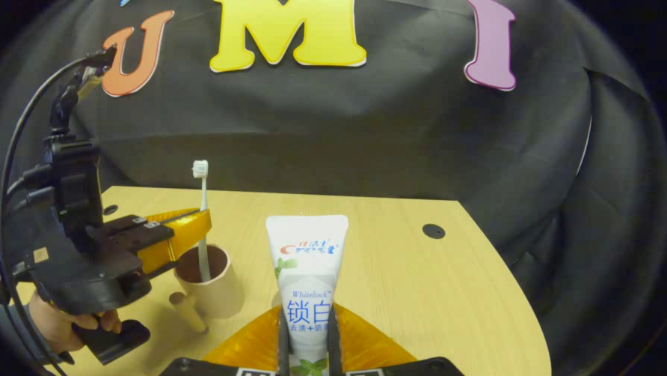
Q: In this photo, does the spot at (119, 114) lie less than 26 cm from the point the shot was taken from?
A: nope
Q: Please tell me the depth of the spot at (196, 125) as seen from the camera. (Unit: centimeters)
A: Close to 58.4 cm.
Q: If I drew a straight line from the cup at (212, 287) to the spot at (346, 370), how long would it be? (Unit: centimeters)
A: The distance is about 24.0 cm.
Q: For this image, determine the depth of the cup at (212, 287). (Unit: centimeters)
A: It's 24.2 cm away.
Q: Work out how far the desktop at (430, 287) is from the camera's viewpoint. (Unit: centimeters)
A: Estimated at 38.3 cm.
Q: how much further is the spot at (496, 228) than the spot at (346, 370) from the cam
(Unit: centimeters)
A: It's 58.1 cm farther away.
